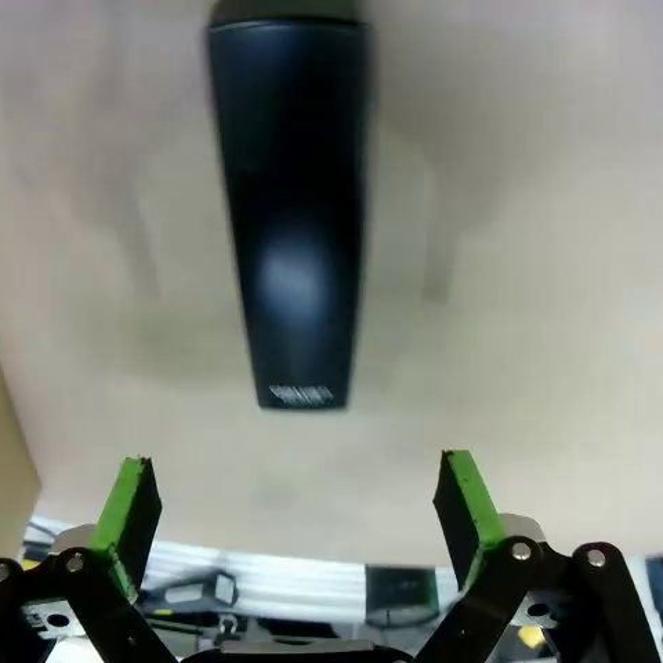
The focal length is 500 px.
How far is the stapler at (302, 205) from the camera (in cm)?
9.6
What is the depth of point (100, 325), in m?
0.173
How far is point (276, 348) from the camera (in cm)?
12.1
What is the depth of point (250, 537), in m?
0.262
